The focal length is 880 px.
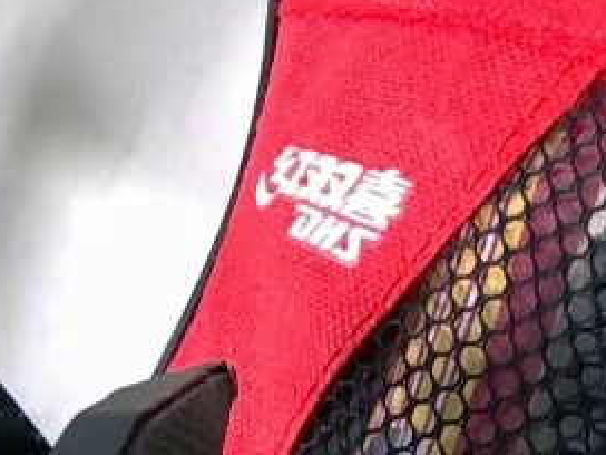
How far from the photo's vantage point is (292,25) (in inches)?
6.78

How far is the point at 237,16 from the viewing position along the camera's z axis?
0.24 m

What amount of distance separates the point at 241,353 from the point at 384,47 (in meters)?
0.06

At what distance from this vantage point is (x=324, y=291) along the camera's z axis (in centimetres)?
13.2

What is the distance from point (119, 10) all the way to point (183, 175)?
82mm

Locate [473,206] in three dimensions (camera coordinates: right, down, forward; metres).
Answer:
(0.022, -0.003, 0.114)

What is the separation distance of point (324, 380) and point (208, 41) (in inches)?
5.73

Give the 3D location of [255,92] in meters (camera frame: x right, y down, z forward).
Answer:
(-0.011, -0.032, 0.219)

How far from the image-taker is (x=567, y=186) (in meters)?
0.10

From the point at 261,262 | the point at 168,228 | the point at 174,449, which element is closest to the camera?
the point at 174,449

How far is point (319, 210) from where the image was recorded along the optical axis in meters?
0.14

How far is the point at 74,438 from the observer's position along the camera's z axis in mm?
79

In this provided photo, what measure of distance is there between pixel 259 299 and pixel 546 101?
0.06 meters

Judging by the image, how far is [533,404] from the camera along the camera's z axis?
0.315 feet

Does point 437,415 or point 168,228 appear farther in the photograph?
point 168,228

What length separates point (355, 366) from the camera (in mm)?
121

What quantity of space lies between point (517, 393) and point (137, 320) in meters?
0.15

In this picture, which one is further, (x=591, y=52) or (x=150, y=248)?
(x=150, y=248)

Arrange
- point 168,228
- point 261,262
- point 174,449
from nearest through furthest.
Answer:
point 174,449 < point 261,262 < point 168,228

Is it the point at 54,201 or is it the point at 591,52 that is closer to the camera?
the point at 591,52

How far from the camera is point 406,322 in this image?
116 millimetres

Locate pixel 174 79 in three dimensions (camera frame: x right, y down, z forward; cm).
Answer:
(-3.5, -4.1, 25.6)

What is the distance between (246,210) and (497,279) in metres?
0.07
